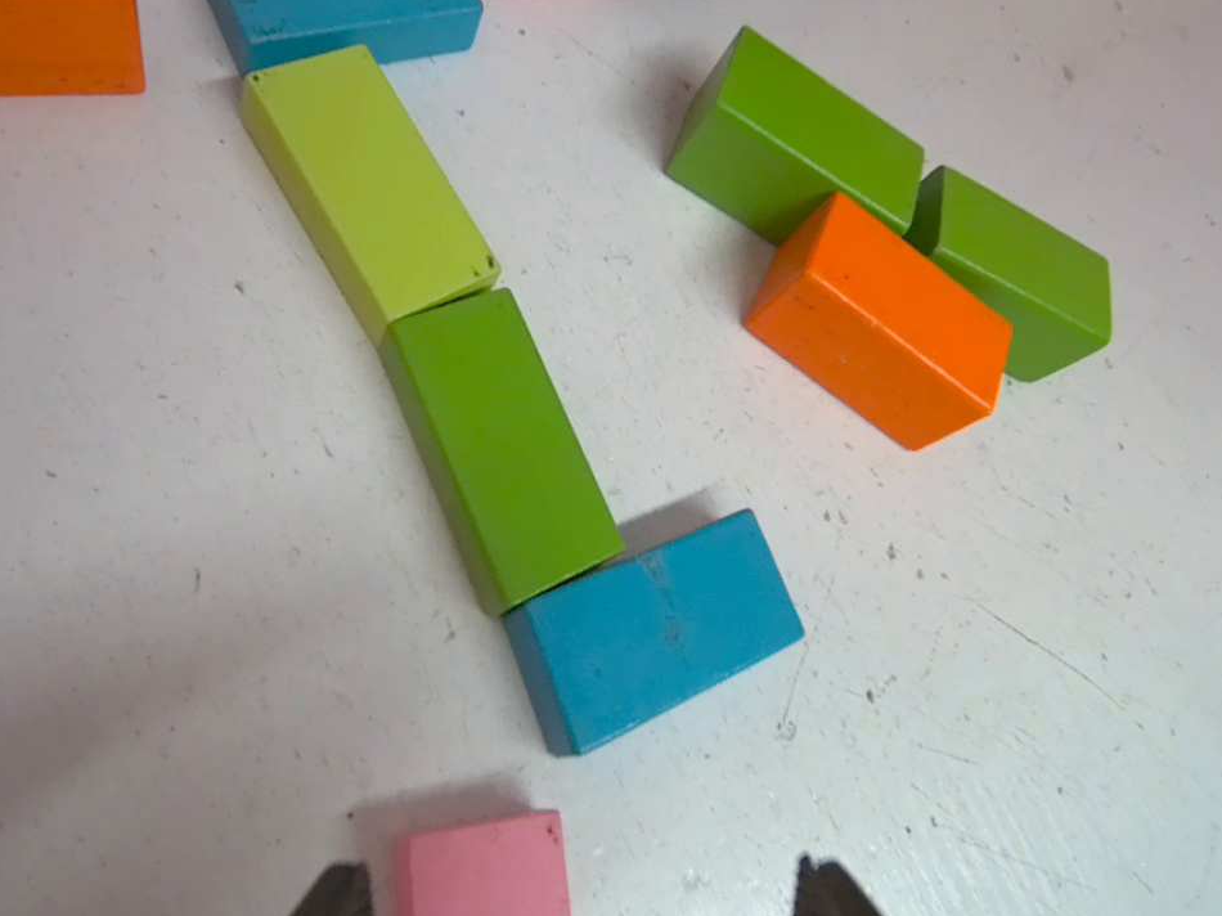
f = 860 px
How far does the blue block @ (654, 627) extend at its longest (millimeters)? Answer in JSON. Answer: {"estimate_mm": 60}
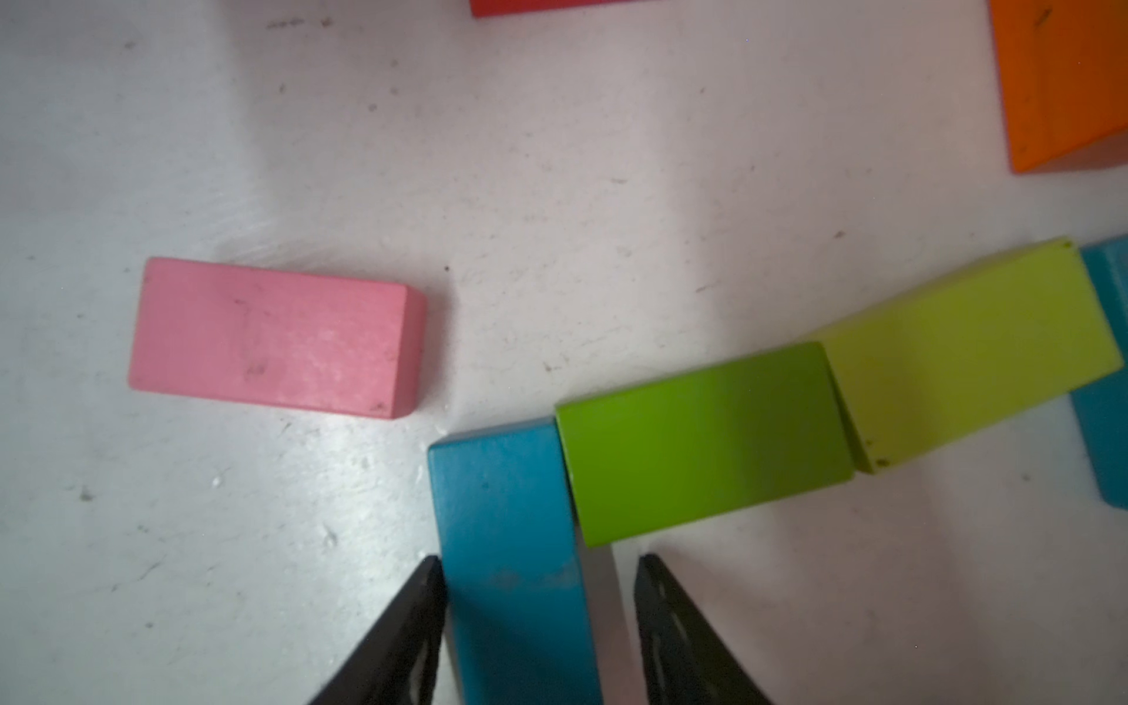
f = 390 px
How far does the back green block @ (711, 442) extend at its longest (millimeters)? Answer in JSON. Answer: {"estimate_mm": 60}
